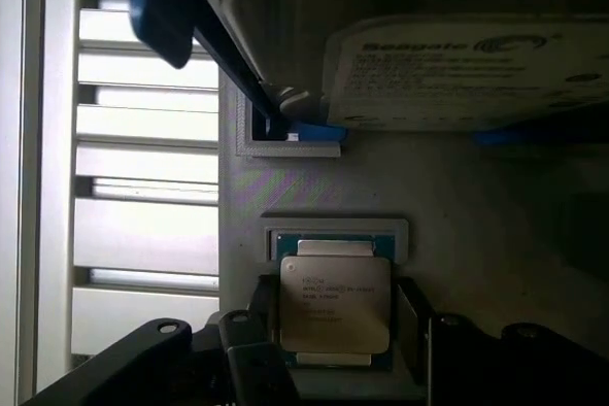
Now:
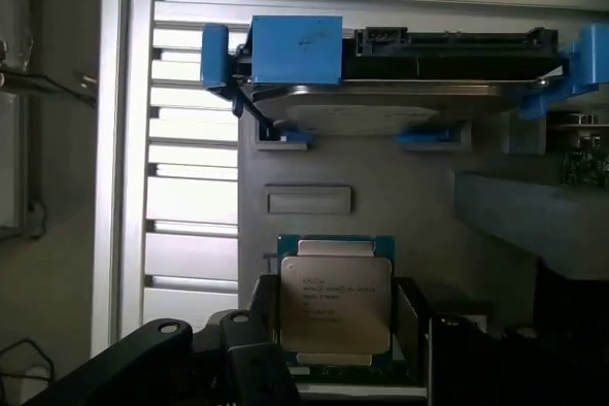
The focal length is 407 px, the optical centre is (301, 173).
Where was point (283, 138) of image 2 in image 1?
[293, 137]
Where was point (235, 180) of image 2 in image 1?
[214, 204]
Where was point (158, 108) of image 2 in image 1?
[92, 88]
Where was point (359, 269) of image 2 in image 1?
moved
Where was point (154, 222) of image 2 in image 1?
[86, 268]
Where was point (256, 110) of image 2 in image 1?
[239, 64]
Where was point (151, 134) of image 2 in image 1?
[80, 130]
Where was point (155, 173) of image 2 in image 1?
[88, 190]
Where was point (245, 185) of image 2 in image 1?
[230, 213]
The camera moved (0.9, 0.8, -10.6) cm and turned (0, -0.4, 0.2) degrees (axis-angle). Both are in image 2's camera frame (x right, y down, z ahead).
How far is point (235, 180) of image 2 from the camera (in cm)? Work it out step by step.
Same point in image 1: (214, 204)
Lens distortion: small
Without the rotation = (214, 204) rotated by (0, 0.4, -0.2) degrees = (217, 204)
Shift in y = 204 - 180 = 24 px
Pixels from centre = 204 - 173 = 31 px
Depth = (focal length * move down - pixels from centre * move ahead) / shift = (407 * 0.8 - 31 * (-10.6)) / 24 = (325.6 - (-328.6)) / 24 = 654.2 / 24 = 27.3 cm
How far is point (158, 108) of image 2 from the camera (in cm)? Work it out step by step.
Same point in image 1: (92, 88)
Lens distortion: small
Without the rotation = (92, 88) rotated by (0, 0.4, -0.2) degrees = (95, 89)
Shift in x = 95 - 158 = -63 px
Pixels from centre = 95 - 301 = -206 px
Depth = (focal length * move right - pixels from centre * move ahead) / shift = (407 * 0.9 - (-206) * (-10.6)) / (-63) = (366.3 - 2183.6) / (-63) = -1817.3 / (-63) = 28.8 cm
